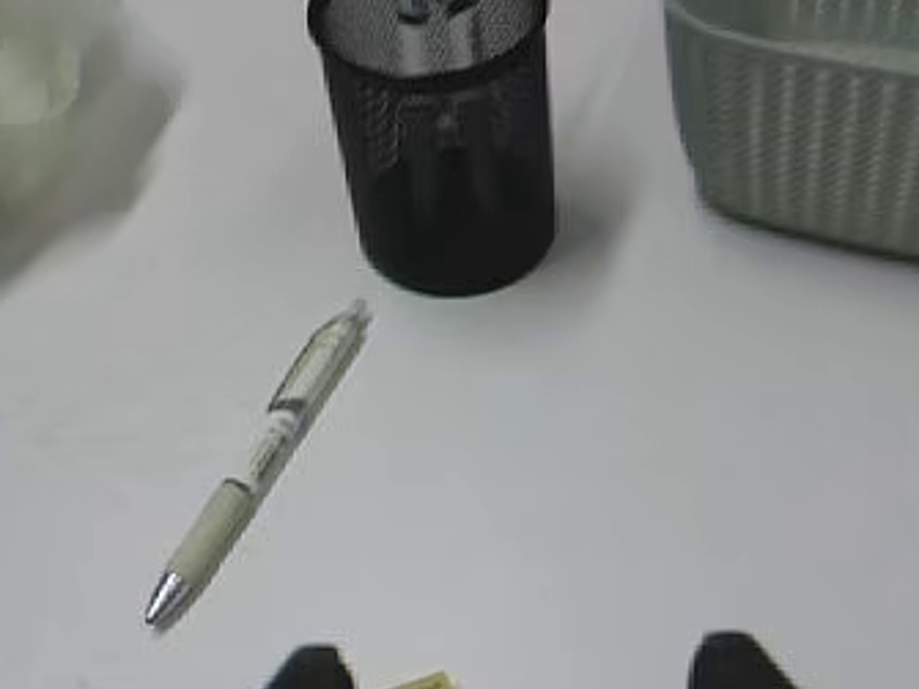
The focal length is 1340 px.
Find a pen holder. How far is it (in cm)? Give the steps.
Pixel: (443, 100)
Edges: (336, 124), (550, 116)
Size in pixels = √((550 - 336)² + (124 - 116)²) = 214 px
Physical size ≈ 7.1 cm
Depth = focal length · physical size / size in pixels = 1340 · 7.1 / 214 = 44.5 cm
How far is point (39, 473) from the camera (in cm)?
44.3
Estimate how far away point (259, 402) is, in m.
0.457
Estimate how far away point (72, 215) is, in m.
0.519
